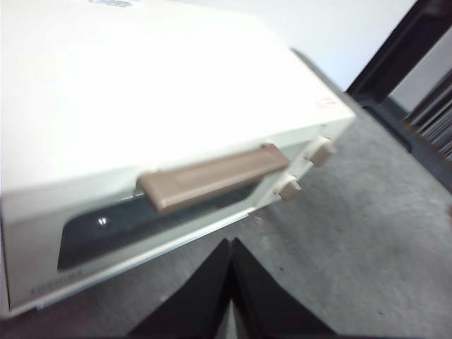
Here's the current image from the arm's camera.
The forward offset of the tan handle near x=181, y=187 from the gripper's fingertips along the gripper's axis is 9.0 cm.
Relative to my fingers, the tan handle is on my left.
